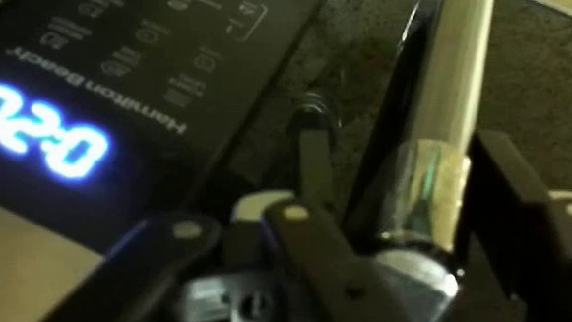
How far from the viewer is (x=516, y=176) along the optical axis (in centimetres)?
14.9

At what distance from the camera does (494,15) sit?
291 mm

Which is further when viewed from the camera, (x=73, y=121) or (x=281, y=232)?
(x=73, y=121)

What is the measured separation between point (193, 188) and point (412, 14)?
13.6 cm

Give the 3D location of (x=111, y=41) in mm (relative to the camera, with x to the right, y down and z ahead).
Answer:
(-49, -34, 201)

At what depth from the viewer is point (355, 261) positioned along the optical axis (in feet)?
0.353

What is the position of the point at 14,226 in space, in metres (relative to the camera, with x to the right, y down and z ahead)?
(-0.056, 0.013, 0.149)

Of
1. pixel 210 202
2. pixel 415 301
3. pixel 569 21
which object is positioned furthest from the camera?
pixel 569 21

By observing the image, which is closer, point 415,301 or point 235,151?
point 415,301

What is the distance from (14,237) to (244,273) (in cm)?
5.6

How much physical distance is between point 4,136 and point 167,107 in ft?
0.138

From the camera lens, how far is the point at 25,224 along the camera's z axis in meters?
0.150

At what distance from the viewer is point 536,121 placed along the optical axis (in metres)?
0.244

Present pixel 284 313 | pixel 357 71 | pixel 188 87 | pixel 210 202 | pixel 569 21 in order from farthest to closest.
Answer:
pixel 569 21 → pixel 357 71 → pixel 188 87 → pixel 210 202 → pixel 284 313

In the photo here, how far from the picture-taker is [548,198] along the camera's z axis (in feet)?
0.453

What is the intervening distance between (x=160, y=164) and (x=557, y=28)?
0.643 feet

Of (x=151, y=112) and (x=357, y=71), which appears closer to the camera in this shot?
(x=151, y=112)

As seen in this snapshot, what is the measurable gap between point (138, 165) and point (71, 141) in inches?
0.67

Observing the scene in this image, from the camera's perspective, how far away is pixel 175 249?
0.115 m

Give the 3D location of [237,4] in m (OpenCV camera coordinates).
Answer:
(-0.016, -0.051, 0.234)

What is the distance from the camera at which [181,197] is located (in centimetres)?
16.9

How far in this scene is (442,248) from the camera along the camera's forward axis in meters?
0.140

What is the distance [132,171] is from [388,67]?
0.348 ft
